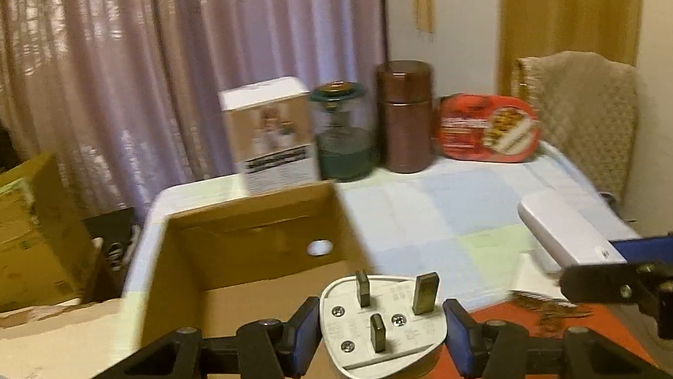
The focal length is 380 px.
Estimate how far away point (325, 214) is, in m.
0.453
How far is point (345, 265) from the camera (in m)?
0.498
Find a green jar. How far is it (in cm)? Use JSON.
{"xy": [340, 131], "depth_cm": 62.9}
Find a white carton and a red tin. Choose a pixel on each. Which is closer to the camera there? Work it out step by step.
White carton: at (270, 133), depth ≈ 56.9 cm
Red tin: at (487, 129), depth ≈ 69.6 cm
Compare the depths: 56.9 < 69.6
Closer to the camera: white carton
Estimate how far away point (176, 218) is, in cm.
39.4
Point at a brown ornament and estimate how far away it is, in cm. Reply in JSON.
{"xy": [550, 313], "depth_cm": 40.4}
